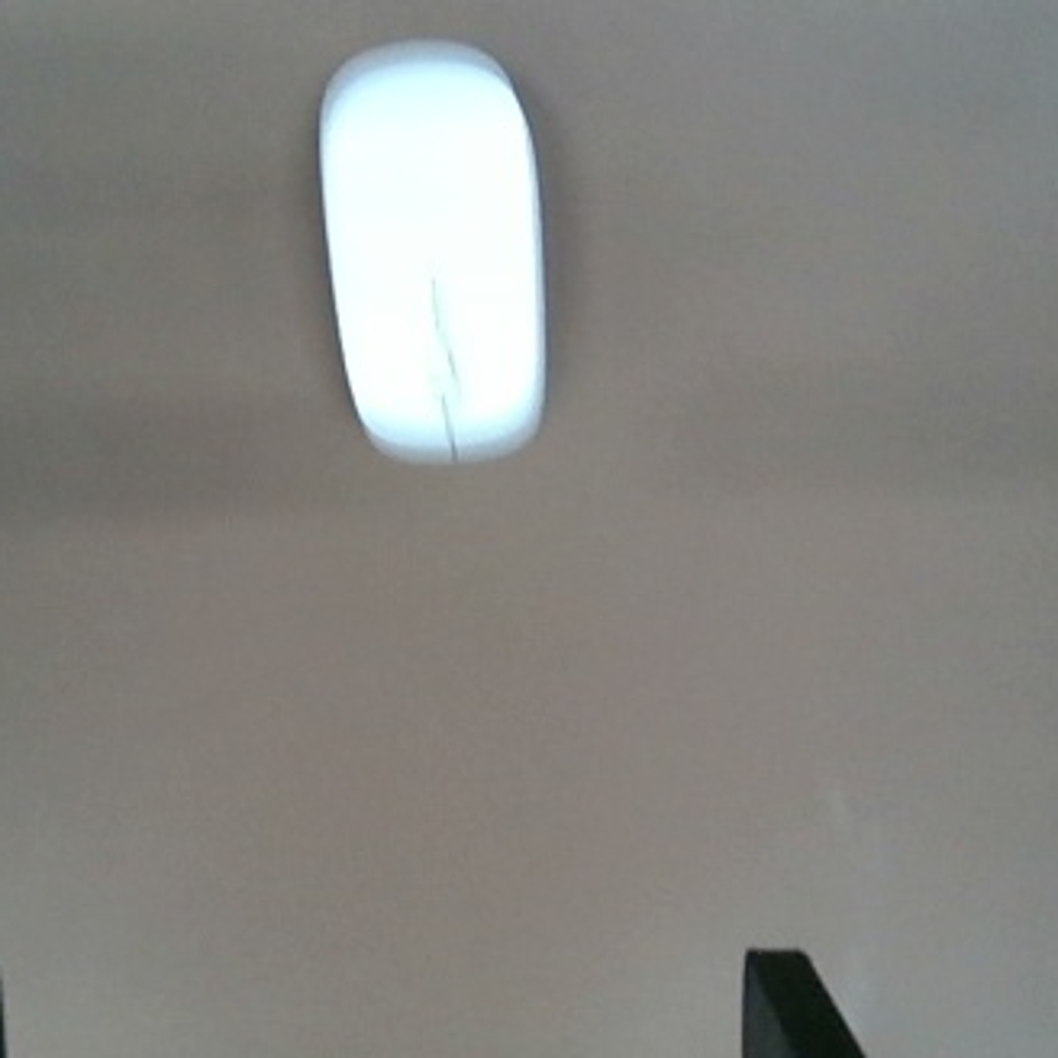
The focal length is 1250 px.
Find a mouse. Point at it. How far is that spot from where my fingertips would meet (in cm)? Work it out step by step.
Where the fingertips would meet: pixel (380, 977), depth ~ 16.4 cm
Mouse: pixel (433, 256), depth ~ 35.9 cm
Ahead = object depth - fingertip depth = 35.9 - 16.4 = 19.5 cm
Right of the fingertips ~ 0.3 cm
Down from the fingertips ~ -13.3 cm
Total distance = sqrt(ahead**2 + right**2 + down**2) = sqrt(19.5**2 + 0.3**2 + (-13.3)**2) = 23.6 cm
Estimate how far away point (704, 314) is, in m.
0.377
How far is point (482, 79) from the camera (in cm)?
34.2
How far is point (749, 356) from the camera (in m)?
0.383
